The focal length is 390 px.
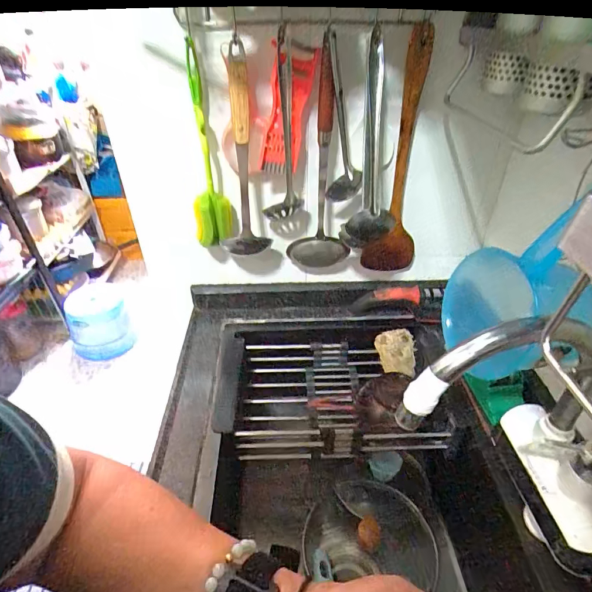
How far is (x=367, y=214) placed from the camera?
532 millimetres

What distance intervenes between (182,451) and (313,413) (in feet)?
0.778

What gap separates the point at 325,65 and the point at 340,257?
304 mm

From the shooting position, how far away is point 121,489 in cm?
29.6

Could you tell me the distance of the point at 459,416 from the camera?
57.6 cm

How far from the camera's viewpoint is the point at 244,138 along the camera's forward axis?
539 mm

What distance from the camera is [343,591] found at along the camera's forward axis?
23.8cm

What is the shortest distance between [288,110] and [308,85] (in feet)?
0.137

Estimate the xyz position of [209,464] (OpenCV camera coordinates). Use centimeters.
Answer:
(-11.7, 22.8, 53.0)

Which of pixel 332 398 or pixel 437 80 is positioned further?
pixel 332 398

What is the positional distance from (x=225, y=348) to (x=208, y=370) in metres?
0.084

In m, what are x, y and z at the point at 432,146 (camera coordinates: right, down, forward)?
(0.211, -0.231, 0.603)

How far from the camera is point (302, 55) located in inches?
18.50

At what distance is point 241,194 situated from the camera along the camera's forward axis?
2.218 ft

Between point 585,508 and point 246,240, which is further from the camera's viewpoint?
point 246,240

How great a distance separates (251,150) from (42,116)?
5.582ft

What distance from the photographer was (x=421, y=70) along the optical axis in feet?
1.726

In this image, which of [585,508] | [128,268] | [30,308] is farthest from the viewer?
[128,268]

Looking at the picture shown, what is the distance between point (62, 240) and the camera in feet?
6.211

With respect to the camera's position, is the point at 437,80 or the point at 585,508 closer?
the point at 585,508

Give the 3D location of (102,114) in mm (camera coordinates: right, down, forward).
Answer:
(-1005, -944, 2035)

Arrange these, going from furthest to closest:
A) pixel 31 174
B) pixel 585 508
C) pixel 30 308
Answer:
pixel 30 308 > pixel 31 174 > pixel 585 508

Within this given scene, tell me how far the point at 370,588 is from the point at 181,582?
11.8cm
